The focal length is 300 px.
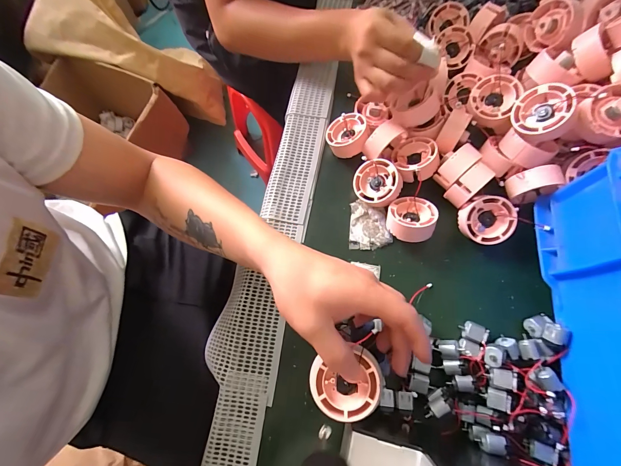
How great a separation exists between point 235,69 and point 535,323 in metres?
0.645

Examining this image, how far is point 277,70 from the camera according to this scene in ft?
1.667

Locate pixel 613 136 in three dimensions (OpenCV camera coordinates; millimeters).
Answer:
(308, -99, 306)

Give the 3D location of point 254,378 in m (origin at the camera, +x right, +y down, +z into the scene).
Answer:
(-0.062, 0.160, 0.331)

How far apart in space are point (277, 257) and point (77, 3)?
3.723 feet

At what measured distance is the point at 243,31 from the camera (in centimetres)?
44.0

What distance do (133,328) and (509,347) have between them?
0.475 m

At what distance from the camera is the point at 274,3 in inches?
15.98

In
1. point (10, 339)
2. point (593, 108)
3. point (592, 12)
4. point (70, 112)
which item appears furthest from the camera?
point (592, 12)

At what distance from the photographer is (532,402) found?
0.943 feet

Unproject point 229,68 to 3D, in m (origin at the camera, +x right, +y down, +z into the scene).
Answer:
(-0.169, -0.341, 0.623)

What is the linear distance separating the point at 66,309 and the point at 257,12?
44.0 centimetres

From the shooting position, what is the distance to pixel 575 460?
257mm

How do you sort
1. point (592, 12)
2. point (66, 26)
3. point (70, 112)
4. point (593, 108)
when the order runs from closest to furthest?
1. point (70, 112)
2. point (593, 108)
3. point (592, 12)
4. point (66, 26)

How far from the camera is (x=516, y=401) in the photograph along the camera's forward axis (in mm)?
283

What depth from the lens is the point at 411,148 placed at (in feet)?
1.263

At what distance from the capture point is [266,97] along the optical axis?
668mm

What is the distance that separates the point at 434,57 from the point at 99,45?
3.506 ft

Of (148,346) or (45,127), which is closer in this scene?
(45,127)

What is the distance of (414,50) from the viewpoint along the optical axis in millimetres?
315

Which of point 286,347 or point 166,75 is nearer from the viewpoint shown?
point 286,347

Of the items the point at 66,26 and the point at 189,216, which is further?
the point at 66,26

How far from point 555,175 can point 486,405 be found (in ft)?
0.831
